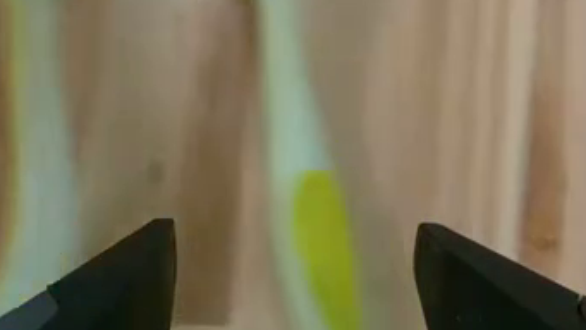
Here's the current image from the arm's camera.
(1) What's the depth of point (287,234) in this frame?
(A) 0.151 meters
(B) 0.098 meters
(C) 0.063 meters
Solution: (A) 0.151 meters
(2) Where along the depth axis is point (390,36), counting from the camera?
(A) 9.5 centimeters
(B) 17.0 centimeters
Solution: (B) 17.0 centimeters
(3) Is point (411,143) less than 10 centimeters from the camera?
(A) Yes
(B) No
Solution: (B) No
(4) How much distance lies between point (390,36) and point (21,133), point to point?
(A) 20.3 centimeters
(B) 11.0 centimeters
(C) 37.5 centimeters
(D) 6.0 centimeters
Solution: (B) 11.0 centimeters
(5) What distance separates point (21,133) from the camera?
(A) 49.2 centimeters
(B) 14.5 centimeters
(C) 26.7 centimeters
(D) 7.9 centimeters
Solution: (B) 14.5 centimeters
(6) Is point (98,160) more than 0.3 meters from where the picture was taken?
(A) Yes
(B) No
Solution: (B) No
